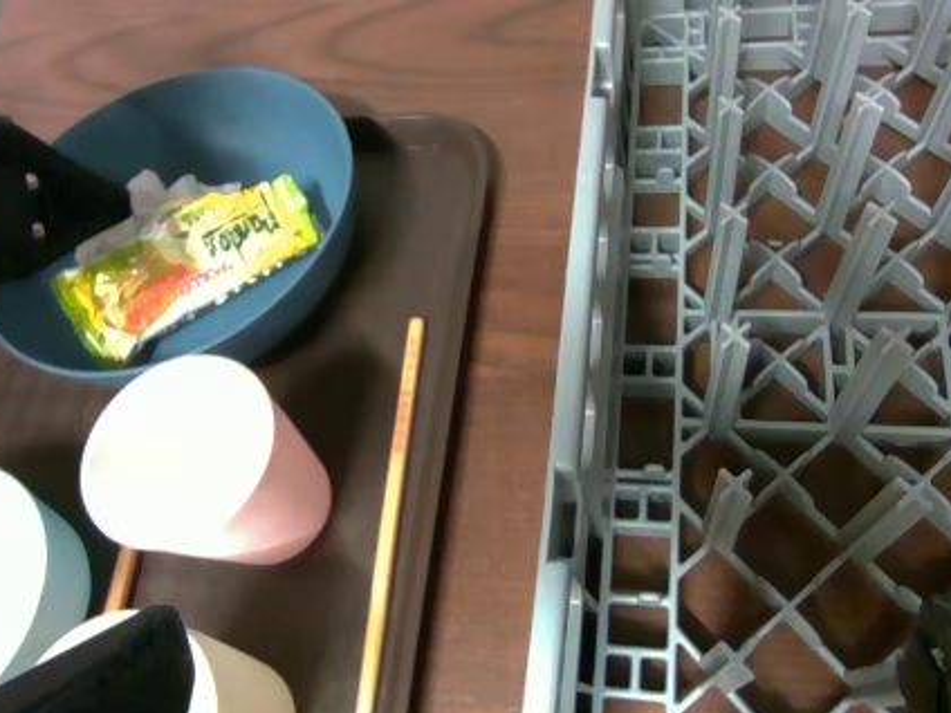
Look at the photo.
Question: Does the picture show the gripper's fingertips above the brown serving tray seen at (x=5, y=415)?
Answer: no

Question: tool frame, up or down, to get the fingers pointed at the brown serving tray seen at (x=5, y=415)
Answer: down

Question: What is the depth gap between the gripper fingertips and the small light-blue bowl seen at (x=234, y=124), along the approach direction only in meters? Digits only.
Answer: 0.376

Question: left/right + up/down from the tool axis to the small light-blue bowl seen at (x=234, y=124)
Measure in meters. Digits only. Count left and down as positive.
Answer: 0.176, -0.042

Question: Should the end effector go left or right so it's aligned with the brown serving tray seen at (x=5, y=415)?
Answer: left

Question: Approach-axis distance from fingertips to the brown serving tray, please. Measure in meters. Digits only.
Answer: 0.280

